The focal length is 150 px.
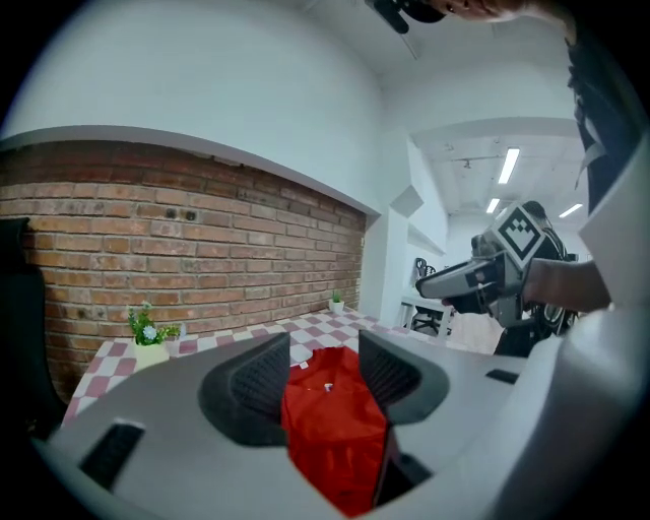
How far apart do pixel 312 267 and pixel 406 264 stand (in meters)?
1.612

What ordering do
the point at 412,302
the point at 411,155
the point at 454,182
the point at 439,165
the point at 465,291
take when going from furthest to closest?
the point at 454,182 → the point at 439,165 → the point at 412,302 → the point at 411,155 → the point at 465,291

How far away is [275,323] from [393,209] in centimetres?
107.9

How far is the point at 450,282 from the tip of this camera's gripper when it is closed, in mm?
168

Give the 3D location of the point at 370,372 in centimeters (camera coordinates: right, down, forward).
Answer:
(2.7, 6.9, 7.9)

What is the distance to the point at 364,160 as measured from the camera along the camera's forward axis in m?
0.883

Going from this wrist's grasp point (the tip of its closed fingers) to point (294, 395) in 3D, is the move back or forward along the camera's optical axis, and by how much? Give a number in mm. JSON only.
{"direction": "forward", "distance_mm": 174}

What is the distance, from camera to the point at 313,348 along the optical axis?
0.507m

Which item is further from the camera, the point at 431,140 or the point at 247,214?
the point at 431,140

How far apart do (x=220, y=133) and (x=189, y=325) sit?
2.228 feet

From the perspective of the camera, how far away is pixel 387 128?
3.240 ft

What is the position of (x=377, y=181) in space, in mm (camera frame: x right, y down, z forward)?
(370, -554, 1005)

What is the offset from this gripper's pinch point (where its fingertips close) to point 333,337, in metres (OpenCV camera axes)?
(0.025, 0.277, 0.489)

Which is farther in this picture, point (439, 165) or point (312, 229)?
point (439, 165)

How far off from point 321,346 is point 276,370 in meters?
0.523

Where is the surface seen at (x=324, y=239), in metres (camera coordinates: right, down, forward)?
(-0.006, -0.112, 0.882)

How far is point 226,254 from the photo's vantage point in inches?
21.13

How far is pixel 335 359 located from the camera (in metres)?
0.423

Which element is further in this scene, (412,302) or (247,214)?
(412,302)

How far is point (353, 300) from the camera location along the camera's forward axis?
3.710 feet

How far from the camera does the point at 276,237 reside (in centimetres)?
67.9

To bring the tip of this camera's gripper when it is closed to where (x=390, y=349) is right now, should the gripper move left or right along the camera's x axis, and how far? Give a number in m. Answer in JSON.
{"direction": "right", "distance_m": 0.024}

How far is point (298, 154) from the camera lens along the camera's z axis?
1.826 ft

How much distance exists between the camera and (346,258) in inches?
40.68

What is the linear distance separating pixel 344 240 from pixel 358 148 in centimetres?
59.6

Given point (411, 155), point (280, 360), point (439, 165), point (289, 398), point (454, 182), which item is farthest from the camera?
point (454, 182)

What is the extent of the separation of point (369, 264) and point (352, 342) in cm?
67.4
